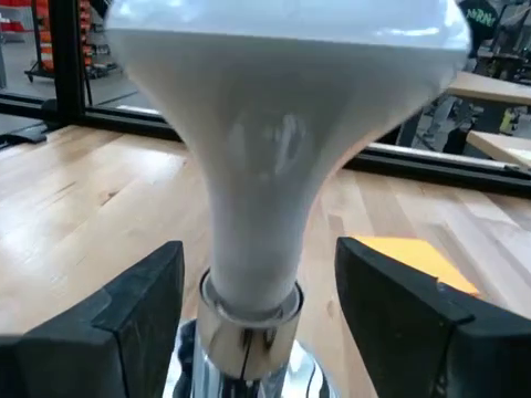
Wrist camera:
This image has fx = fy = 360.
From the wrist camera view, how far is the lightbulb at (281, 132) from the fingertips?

roughly 4.9 cm

